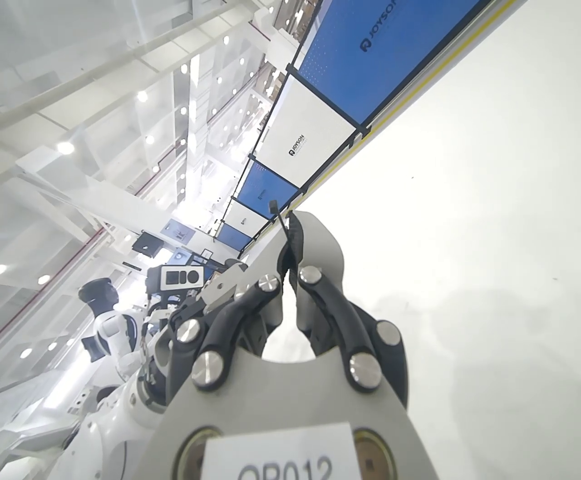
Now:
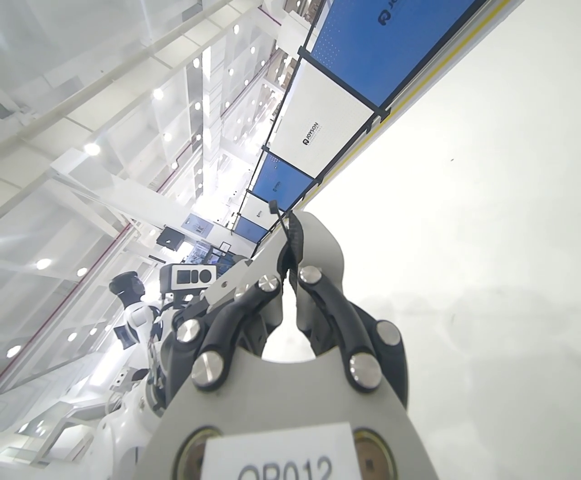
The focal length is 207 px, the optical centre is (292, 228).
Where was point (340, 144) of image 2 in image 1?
[324, 157]
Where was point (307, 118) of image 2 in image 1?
[293, 130]
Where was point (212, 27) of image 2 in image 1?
[202, 36]
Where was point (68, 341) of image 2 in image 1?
[20, 358]
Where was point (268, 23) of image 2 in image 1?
[257, 37]
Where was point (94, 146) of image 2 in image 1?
[68, 144]
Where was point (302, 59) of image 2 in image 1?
[290, 75]
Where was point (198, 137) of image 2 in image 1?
[182, 142]
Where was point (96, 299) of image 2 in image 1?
[58, 310]
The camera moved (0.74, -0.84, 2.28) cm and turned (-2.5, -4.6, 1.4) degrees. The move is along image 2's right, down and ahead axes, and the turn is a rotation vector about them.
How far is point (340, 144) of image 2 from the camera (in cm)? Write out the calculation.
Match in image 1: (324, 157)
Lens distortion: small
With the camera's turn undone = (324, 157) rotated by (2.5, 4.6, -1.4) degrees = (340, 145)
Parallax in y = 145 - 144 = 1 px, too small to triangulate
Depth by eye ≈ 257.5 cm
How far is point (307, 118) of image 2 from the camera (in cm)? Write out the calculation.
Match in image 1: (293, 130)
Lens distortion: small
With the camera's turn undone = (293, 130) rotated by (2.5, 4.6, -1.4) degrees = (307, 118)
Parallax in x = 307 - 307 = 0 px, too small to triangulate
Depth by eye ≈ 240.7 cm
